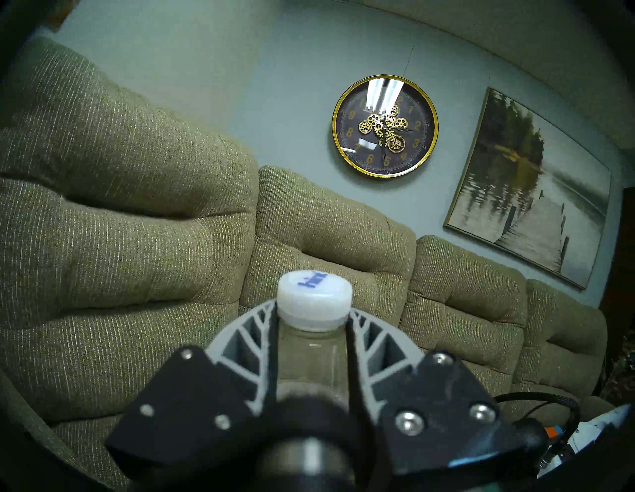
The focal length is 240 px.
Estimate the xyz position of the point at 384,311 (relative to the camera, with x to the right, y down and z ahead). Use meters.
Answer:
(0.265, 0.256, 0.915)

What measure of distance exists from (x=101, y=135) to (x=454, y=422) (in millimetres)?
543

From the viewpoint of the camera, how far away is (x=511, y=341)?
0.93 m

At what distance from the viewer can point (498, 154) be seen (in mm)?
1272

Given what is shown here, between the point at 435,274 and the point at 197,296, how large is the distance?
89.0cm

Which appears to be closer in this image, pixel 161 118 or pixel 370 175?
pixel 161 118

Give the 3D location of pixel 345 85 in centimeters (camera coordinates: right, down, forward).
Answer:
(17.7, -94.5, 135.3)

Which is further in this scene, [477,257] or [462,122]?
[462,122]

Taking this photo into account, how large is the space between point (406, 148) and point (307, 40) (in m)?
0.92

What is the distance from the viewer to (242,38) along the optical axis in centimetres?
115.8

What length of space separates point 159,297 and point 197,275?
0.10 meters

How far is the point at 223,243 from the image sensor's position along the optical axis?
610mm

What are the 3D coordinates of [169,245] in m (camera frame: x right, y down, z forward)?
(-0.314, 0.001, 0.495)

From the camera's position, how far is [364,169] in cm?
135.6

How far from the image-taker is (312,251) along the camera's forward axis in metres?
0.87

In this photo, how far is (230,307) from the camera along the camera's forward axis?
25.57 inches

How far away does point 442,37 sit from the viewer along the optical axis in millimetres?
1264

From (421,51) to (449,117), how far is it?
1.508 ft

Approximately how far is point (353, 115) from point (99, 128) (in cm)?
128.2

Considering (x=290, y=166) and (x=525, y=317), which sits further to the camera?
(x=290, y=166)

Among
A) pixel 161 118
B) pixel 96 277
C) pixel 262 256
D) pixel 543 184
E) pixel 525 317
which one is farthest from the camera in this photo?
pixel 543 184

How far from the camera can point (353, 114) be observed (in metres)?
1.33

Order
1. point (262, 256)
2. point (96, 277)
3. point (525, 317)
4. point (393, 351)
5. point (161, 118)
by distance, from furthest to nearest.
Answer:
1. point (525, 317)
2. point (262, 256)
3. point (161, 118)
4. point (96, 277)
5. point (393, 351)
